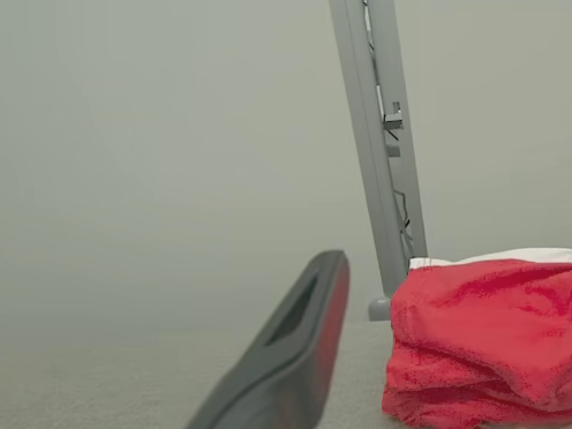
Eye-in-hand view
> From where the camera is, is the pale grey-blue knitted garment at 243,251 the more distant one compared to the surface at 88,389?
I can't tell, because I don't see any pale grey-blue knitted garment.
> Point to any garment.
486,338
